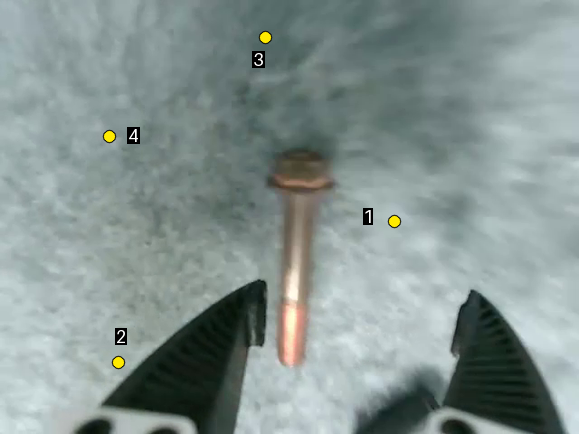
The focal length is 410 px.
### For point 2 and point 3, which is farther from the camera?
point 2

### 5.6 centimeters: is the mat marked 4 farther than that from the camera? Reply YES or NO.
YES

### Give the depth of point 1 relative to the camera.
12.9 centimeters

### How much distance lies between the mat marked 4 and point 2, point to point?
8.0 centimeters

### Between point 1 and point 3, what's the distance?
6.6 centimeters

